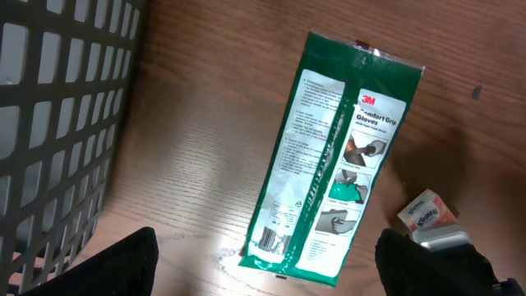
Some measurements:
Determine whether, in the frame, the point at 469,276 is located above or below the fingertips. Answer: below
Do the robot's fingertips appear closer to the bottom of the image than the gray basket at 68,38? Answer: yes
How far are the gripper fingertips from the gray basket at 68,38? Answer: approx 6 in
